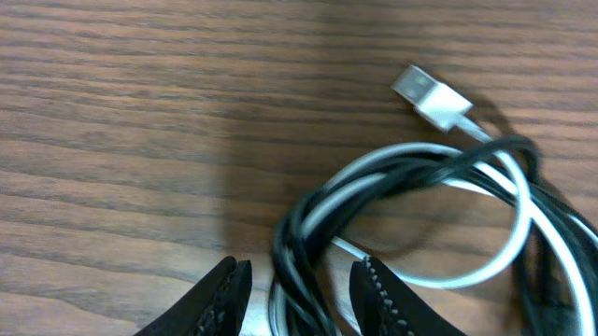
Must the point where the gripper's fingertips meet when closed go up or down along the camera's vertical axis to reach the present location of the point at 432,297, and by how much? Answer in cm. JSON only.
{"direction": "down", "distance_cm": 1.9}

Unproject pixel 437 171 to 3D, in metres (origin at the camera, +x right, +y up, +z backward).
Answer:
(0.046, -0.001, -0.101)

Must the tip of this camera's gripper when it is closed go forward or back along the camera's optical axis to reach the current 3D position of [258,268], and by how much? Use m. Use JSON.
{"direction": "forward", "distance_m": 0.027}

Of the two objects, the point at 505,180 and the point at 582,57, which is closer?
the point at 505,180

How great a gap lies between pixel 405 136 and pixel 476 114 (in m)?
0.031

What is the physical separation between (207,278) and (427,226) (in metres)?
0.089

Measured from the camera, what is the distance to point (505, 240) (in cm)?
12.4

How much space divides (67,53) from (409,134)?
0.142m

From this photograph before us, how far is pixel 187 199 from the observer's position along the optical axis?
12.2 centimetres

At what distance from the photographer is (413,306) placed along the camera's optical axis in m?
0.064

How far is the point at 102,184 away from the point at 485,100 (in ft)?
0.523

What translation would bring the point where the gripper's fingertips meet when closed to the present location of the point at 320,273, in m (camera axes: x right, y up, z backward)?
(0.009, -0.009, -0.027)

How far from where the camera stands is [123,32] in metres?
0.121

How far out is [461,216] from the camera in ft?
0.405

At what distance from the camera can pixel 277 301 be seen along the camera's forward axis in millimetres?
110

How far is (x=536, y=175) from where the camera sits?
0.120 meters

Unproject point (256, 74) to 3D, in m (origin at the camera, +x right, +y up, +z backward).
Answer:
(-0.018, 0.038, -0.122)

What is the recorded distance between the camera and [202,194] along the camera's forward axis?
122mm

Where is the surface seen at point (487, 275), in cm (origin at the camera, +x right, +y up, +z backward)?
(7.4, -4.3, -12.0)

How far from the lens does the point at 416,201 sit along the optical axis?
0.123 m

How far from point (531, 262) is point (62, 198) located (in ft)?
0.633

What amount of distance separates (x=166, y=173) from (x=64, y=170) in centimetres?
4.1

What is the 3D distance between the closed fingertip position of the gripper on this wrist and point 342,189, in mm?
32
